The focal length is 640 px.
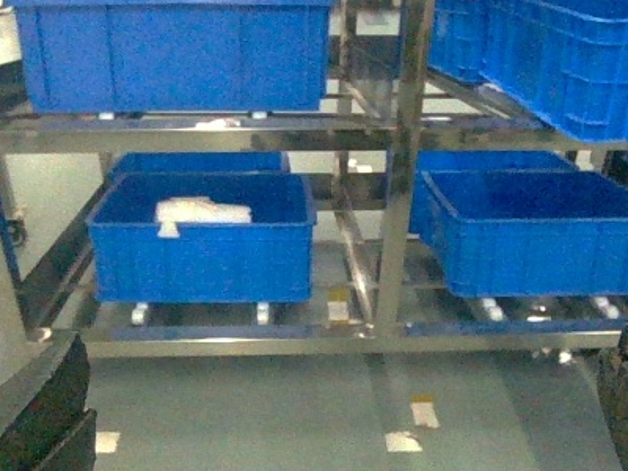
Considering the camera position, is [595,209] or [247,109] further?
[595,209]

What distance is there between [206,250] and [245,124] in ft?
1.07

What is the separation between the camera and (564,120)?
34.84 inches

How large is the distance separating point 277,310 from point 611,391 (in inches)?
57.36

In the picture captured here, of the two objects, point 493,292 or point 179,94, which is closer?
point 179,94

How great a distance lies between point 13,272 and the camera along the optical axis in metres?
1.05

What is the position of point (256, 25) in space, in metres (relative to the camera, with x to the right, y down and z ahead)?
(-0.083, -0.302, 0.898)

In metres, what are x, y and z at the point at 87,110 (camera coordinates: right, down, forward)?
(-0.342, -0.189, 0.940)

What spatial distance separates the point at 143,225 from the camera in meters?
1.15

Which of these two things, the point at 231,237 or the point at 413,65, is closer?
the point at 413,65

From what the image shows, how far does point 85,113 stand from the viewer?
0.95 metres

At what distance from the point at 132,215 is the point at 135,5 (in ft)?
1.93

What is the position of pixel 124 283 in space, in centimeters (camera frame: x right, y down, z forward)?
(-35.7, 9.0, 119.8)

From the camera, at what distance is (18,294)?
3.521ft

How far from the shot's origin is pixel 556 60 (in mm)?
894

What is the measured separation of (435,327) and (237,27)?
64.2 centimetres

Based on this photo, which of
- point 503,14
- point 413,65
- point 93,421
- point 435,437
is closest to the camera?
point 93,421

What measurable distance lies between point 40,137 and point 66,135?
0.127 feet

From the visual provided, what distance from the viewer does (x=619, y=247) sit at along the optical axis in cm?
123.8

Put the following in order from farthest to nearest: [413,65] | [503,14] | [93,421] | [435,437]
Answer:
[435,437]
[503,14]
[413,65]
[93,421]

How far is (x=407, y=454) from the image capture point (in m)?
1.28

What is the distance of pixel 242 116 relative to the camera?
38.30 inches
